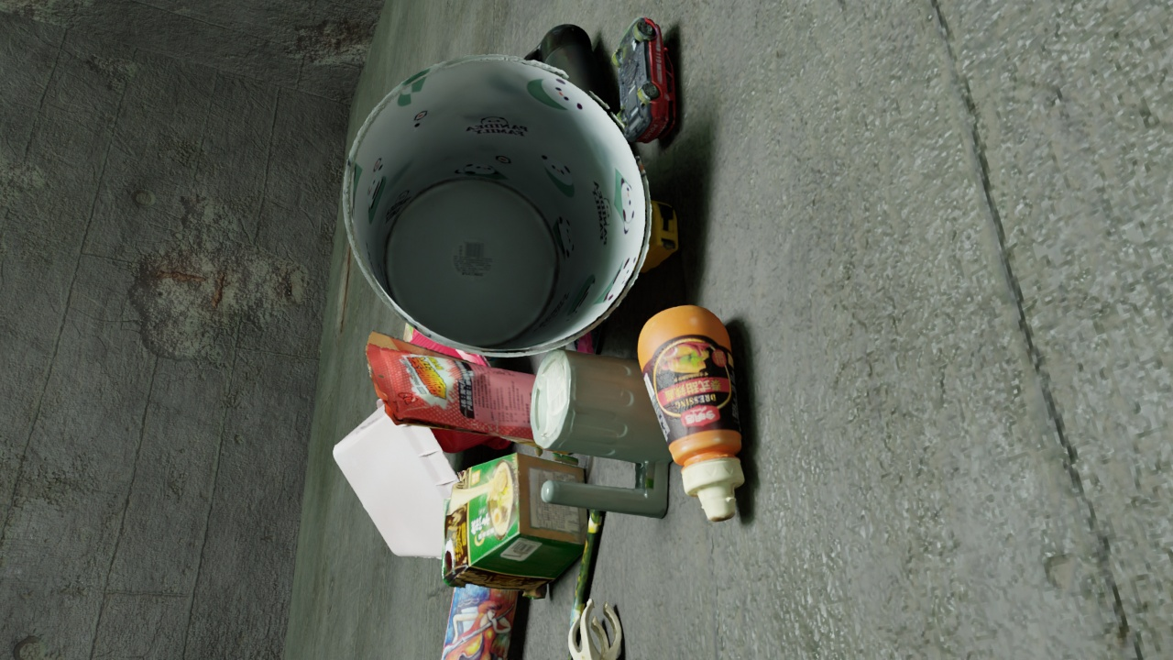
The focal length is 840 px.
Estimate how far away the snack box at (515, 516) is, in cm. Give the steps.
Endpoints: (444, 522), (586, 521)
True span ≈ 13.4 cm
Span in the image = sqrt((586 - 444)^2 + (522 - 521)^2) = 142 px
Depth = focal length * true span / span in the image = 840 * 13.4 / 142 = 79.3 cm
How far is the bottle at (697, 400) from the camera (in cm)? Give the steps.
Endpoints: (666, 309), (734, 515)
True span ≈ 15.1 cm
Span in the image = sqrt((734 - 666)^2 + (515 - 309)^2) = 217 px
Depth = focal length * true span / span in the image = 840 * 15.1 / 217 = 58.5 cm
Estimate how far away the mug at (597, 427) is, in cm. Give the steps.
Endpoints: (601, 355), (601, 511)
True span ≈ 12.2 cm
Span in the image = 511 - 355 = 156 px
Depth = focal length * true span / span in the image = 840 * 12.2 / 156 = 65.7 cm
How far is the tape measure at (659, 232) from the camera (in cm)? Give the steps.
Endpoints: (657, 201), (646, 272)
True span ≈ 6.2 cm
Span in the image = sqrt((657 - 646)^2 + (272 - 201)^2) = 72 px
Depth = focal length * true span / span in the image = 840 * 6.2 / 72 = 72.3 cm
